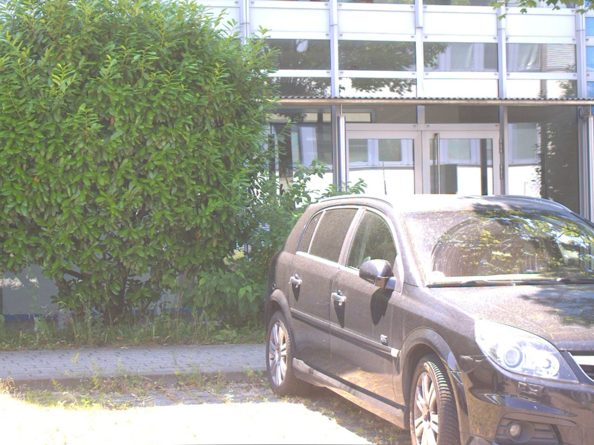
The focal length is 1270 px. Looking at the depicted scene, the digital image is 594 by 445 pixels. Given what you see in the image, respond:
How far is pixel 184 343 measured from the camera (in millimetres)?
11801

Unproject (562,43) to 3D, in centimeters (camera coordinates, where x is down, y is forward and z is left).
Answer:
(-245, 1754, -364)

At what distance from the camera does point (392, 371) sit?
718 cm

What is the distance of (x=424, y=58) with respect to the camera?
1841 centimetres

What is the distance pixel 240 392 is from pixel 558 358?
4.14m

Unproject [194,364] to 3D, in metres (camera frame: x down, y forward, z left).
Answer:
(1.18, 10.63, 0.85)

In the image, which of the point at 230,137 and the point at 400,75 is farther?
the point at 400,75

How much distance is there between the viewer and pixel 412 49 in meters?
17.4

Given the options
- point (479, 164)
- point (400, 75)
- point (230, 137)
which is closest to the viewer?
point (230, 137)

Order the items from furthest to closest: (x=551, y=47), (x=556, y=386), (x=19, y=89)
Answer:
(x=551, y=47) → (x=19, y=89) → (x=556, y=386)

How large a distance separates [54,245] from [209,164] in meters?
1.63

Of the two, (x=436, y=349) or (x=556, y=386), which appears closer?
(x=556, y=386)

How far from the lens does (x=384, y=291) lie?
7.21 metres

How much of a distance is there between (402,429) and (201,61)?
5786mm

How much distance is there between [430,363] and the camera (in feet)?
22.5

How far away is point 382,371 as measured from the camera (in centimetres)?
732

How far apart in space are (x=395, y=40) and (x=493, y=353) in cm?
1115

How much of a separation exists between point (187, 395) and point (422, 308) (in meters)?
3.29

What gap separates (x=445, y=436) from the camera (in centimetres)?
642

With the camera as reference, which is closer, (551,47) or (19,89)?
(19,89)

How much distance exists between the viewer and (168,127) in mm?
11823

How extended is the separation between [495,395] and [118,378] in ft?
14.7

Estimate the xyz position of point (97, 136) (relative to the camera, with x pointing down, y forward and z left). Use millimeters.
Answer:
(-762, 11323, 1784)
